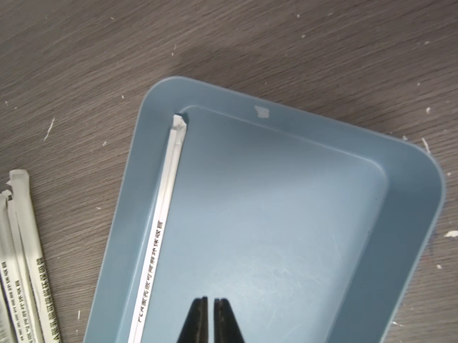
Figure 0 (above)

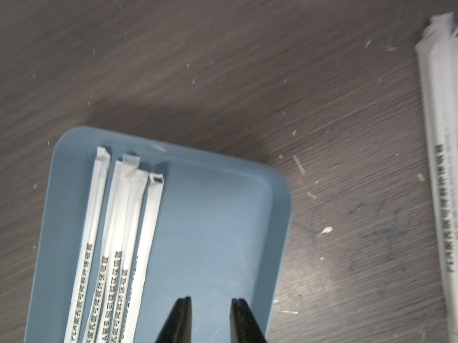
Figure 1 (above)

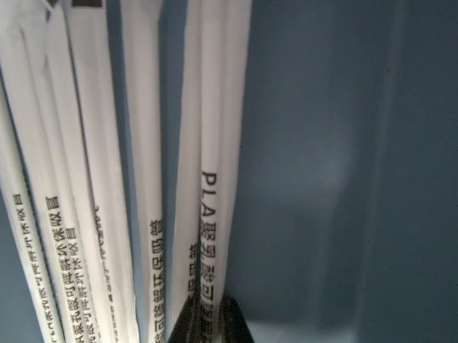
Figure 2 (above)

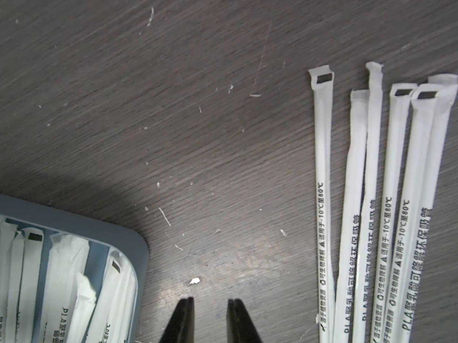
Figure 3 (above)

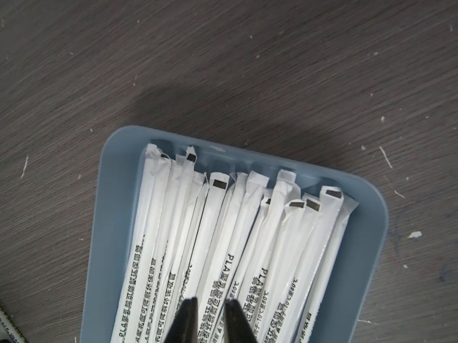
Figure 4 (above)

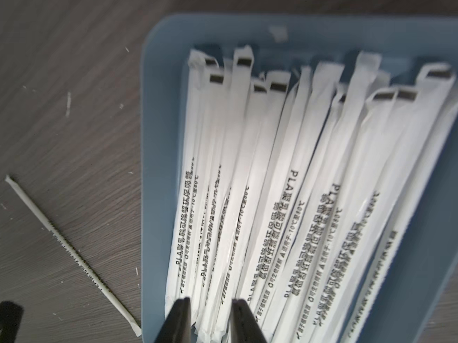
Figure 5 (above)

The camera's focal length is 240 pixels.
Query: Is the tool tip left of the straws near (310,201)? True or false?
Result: True
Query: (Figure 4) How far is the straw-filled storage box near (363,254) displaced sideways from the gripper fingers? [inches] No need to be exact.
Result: 4 to the right
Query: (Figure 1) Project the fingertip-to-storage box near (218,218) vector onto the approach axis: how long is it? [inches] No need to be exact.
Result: 4
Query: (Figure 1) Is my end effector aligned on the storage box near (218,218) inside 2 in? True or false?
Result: True
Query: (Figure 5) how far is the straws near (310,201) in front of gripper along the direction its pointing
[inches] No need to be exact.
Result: 3
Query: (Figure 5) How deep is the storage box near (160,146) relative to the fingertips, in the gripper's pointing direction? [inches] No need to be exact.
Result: 4
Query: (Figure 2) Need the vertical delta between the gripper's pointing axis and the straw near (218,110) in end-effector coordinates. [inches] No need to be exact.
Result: 3 up
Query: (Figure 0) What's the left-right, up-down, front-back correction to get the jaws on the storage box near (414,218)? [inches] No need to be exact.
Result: 5 to the right, 0 up, 2 forward
